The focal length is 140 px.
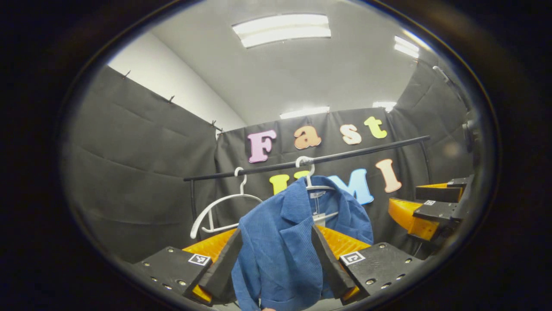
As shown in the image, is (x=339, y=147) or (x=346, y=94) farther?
(x=346, y=94)

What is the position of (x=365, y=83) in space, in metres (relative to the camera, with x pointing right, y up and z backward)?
(1.643, 1.519, -1.784)

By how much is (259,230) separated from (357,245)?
0.703ft

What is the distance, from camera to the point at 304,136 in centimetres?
118.1

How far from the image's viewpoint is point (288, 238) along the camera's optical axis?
0.790 feet

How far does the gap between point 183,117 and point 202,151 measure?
0.438 m

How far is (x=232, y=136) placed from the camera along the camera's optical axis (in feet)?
4.700

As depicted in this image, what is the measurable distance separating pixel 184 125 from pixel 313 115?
48.72 inches

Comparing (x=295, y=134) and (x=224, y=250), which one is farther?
(x=295, y=134)

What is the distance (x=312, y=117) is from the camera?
1235 millimetres

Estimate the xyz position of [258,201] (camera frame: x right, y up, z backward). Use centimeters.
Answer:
(-12.9, -38.1, -96.6)

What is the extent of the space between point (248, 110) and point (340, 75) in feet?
6.957

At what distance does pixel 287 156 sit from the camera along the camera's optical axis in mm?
1149

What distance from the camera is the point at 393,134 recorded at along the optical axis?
87.4 cm

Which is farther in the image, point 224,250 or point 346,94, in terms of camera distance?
point 346,94

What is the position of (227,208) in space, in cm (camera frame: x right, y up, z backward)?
(-39.2, -48.4, -100.5)

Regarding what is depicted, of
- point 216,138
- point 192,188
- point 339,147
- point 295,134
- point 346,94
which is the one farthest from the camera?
point 346,94

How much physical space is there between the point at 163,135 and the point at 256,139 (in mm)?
866

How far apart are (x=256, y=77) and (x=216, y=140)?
5.044 ft

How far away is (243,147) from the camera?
52.50 inches

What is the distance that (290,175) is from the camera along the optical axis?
105.2 centimetres

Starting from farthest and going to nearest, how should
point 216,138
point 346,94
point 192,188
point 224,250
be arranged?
point 346,94
point 216,138
point 192,188
point 224,250

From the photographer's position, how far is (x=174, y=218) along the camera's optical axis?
2.165 feet
